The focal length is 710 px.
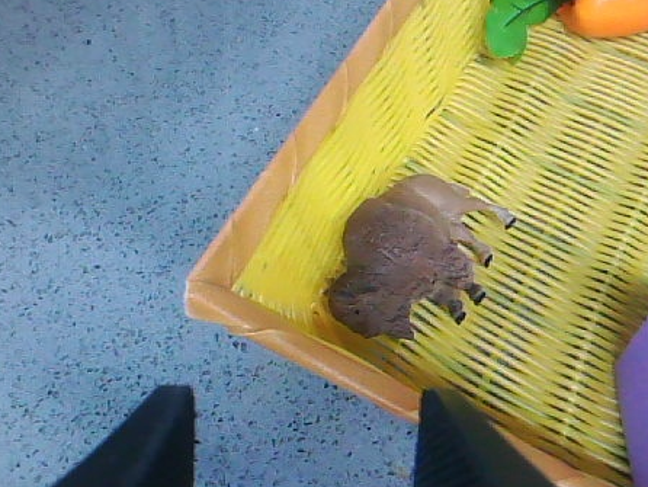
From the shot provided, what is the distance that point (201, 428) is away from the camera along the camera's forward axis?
281 mm

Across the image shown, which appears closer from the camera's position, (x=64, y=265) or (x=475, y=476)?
(x=475, y=476)

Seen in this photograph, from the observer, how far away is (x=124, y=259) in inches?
12.52

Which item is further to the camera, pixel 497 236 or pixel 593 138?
pixel 593 138

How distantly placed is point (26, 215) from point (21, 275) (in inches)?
1.23

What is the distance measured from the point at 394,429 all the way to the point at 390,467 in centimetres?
1.5

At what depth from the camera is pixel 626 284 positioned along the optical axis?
323mm

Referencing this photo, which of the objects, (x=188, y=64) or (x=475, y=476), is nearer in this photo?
(x=475, y=476)

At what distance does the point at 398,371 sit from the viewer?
0.284 metres

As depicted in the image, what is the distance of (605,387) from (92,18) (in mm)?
316

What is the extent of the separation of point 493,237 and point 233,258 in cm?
14.0

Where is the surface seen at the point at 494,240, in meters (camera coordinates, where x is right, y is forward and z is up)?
(0.077, 0.326, 0.001)

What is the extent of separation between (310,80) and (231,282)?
182 mm

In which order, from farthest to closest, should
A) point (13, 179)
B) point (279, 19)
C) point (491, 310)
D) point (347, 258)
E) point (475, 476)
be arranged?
1. point (279, 19)
2. point (13, 179)
3. point (491, 310)
4. point (347, 258)
5. point (475, 476)

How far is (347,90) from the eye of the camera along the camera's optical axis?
28.0cm

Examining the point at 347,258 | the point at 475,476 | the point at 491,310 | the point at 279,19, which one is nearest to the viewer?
the point at 475,476

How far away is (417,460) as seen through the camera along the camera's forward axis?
0.426 feet

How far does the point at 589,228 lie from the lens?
13.30 inches

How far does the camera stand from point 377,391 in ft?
0.692

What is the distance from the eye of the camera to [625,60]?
398mm

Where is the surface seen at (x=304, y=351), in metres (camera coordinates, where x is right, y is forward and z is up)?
(-0.006, 0.215, -0.033)

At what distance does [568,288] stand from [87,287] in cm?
21.1

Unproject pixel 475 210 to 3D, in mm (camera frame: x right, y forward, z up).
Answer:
(67, 316, 15)
